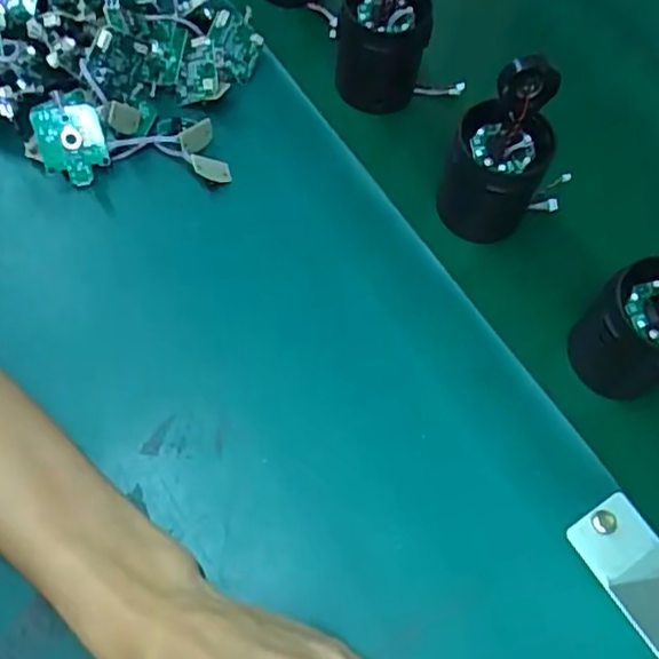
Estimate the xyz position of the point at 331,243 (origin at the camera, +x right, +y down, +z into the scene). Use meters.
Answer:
(0.001, -0.051, 0.400)

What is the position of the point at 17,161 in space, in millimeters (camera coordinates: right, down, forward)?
(-187, -101, 405)

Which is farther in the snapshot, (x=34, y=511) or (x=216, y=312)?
(x=216, y=312)

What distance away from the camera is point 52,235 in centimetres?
39.5

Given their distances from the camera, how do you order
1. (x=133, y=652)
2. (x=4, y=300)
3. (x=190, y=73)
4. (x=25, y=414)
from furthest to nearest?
1. (x=190, y=73)
2. (x=4, y=300)
3. (x=25, y=414)
4. (x=133, y=652)

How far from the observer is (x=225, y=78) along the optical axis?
0.430 metres

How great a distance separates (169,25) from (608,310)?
313mm

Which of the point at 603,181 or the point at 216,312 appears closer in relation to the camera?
the point at 216,312

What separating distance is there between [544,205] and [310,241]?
15.4 centimetres

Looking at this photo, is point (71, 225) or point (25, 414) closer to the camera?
point (25, 414)

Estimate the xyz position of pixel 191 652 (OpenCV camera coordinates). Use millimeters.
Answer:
(-51, 121, 252)

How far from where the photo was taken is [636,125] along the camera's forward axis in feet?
1.426

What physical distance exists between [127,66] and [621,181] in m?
0.321

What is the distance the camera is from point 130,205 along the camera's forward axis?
1.317ft

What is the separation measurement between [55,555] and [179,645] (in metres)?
0.062

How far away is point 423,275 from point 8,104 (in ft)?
0.863

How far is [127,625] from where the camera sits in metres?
0.260

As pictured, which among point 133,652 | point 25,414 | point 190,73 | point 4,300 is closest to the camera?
point 133,652

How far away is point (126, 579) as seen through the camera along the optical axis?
273 millimetres

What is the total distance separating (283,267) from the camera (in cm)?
39.9

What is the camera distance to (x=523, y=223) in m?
0.438

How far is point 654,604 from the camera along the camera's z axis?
1.062 ft

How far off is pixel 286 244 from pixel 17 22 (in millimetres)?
201
